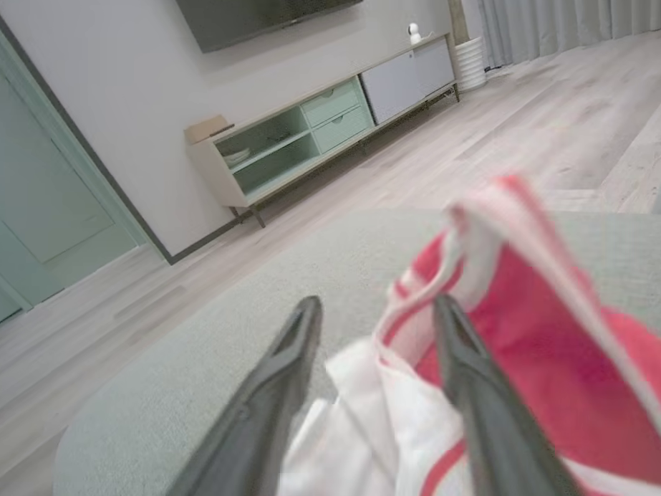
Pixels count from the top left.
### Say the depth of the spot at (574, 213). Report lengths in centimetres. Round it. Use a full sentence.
The range from the camera to the spot at (574, 213) is 31 centimeters.

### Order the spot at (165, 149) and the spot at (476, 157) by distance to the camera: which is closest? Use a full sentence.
Comparing how far the spot at (165, 149) and the spot at (476, 157) are from the camera, the nearer is the spot at (476, 157).

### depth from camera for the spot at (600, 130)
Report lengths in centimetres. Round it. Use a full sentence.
The depth at the spot at (600, 130) is 129 centimeters.

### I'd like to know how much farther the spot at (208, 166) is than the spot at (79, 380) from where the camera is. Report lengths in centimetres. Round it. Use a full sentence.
The distance from the camera to the spot at (208, 166) exceeds that to the spot at (79, 380) by 66 centimeters.

